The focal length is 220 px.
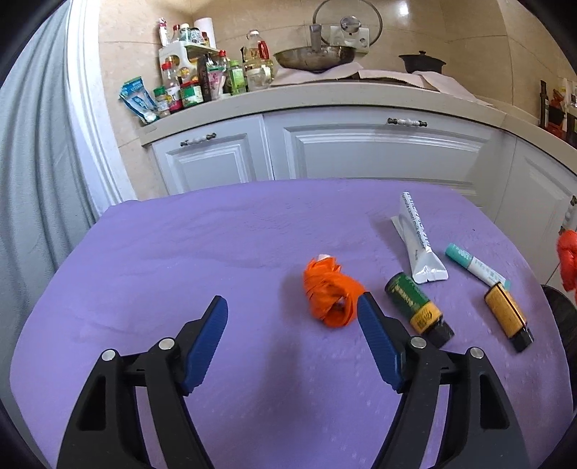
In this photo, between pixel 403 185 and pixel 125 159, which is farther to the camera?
pixel 125 159

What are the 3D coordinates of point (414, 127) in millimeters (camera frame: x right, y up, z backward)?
(338, 319, -482)

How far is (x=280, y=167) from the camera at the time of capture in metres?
0.614

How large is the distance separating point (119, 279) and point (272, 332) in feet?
0.721

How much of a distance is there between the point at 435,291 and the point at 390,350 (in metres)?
0.132

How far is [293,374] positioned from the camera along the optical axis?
0.437 feet

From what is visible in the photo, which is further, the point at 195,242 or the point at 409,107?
the point at 409,107

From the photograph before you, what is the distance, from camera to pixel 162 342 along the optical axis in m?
0.070

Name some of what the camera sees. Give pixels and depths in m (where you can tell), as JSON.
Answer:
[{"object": "white tube", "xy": [418, 238], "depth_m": 0.190}, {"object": "grey curtain", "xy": [32, 162]}, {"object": "teal-capped tube", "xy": [476, 265], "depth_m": 0.163}, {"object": "green-and-yellow tube", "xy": [418, 307], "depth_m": 0.140}, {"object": "crumpled orange bag", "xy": [330, 296], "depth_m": 0.147}, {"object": "purple table", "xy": [180, 253], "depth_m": 0.250}]

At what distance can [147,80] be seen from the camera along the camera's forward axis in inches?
19.56

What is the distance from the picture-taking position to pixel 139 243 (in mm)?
277

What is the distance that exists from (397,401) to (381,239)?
0.167 m

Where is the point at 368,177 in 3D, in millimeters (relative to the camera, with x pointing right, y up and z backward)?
(224, 191, -601)

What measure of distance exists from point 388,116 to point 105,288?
2.263 feet

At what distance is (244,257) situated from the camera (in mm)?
233

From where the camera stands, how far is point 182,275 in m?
0.221

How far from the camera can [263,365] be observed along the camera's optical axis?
0.462 feet

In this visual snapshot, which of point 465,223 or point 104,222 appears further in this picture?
point 104,222
